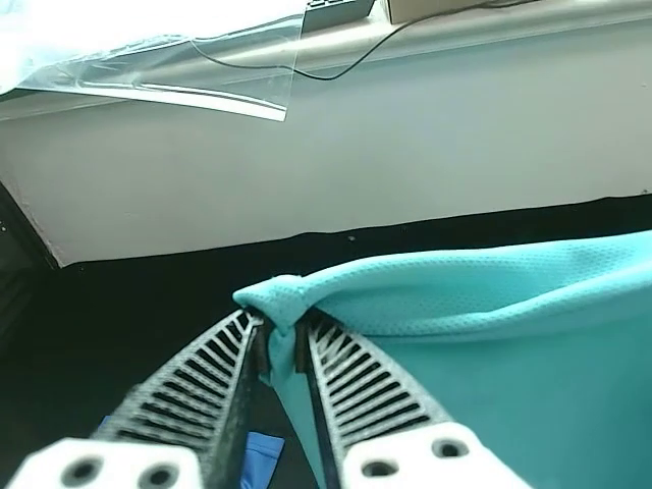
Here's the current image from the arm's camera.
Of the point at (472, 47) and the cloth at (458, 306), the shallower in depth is the cloth at (458, 306).
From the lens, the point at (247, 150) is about 22.7 in away.
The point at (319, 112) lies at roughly 21.7 in from the camera.
